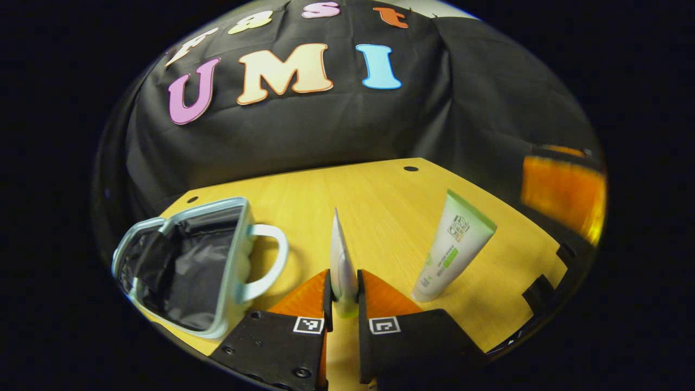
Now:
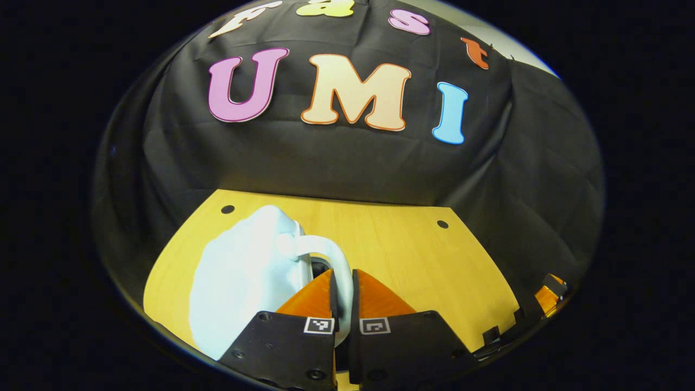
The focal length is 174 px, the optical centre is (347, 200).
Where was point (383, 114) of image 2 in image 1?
[308, 80]
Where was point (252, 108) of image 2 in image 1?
[200, 106]
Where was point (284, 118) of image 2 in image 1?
[226, 107]
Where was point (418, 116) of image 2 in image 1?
[344, 74]
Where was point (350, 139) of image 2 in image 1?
[283, 107]
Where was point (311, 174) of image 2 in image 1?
[258, 150]
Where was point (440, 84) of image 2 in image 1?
[358, 46]
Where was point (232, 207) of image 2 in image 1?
[196, 197]
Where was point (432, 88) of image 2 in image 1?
[351, 50]
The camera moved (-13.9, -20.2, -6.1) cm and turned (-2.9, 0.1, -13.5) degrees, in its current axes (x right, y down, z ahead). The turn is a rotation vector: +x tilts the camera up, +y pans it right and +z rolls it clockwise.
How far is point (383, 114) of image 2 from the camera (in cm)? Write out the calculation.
Same point in image 1: (308, 80)
Lens distortion: too large to triangulate
Depth ≈ 49.8 cm
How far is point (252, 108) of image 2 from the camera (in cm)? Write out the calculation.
Same point in image 1: (200, 106)
Lens distortion: too large to triangulate
Depth ≈ 40.9 cm
